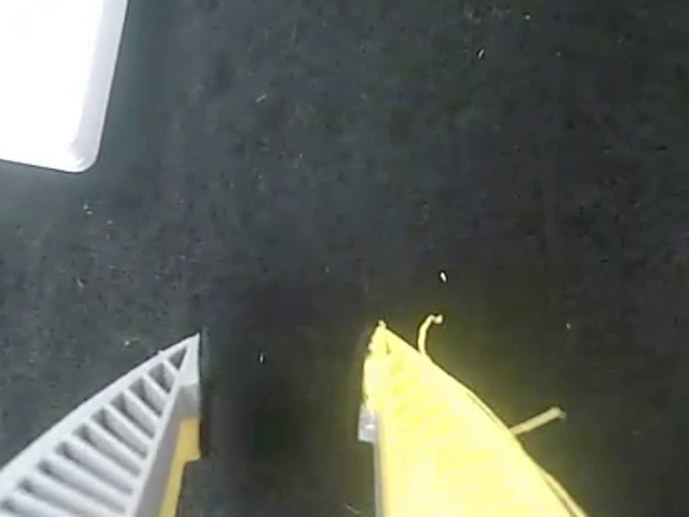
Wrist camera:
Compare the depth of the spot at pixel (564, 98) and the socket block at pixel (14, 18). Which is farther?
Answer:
The spot at pixel (564, 98) is deeper.
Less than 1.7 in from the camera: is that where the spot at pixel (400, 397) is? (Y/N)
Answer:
N
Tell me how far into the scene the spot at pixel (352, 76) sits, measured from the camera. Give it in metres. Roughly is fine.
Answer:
Roughly 0.14 m.
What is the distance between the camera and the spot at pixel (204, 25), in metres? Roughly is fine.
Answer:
Close to 0.14 m.
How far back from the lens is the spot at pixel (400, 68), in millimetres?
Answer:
It's roughly 143 mm from the lens.
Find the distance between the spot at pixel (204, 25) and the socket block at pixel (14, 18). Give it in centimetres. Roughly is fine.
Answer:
Close to 4 cm.
